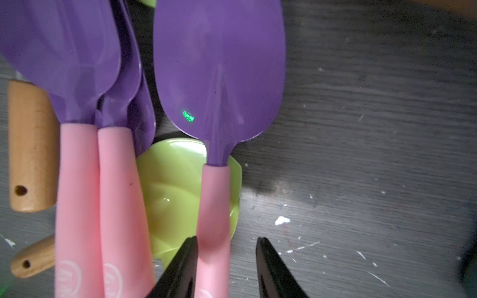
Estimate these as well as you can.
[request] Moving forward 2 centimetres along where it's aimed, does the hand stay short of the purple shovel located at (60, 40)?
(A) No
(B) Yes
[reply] B
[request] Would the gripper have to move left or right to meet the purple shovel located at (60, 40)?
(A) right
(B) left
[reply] B
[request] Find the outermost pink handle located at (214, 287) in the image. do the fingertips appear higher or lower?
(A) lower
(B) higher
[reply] B
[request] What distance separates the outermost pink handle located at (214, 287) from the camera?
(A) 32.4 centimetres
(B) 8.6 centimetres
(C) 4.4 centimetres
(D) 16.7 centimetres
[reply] B
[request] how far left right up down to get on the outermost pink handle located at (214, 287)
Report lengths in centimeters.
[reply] 0.9 centimetres left; 1.0 centimetres down
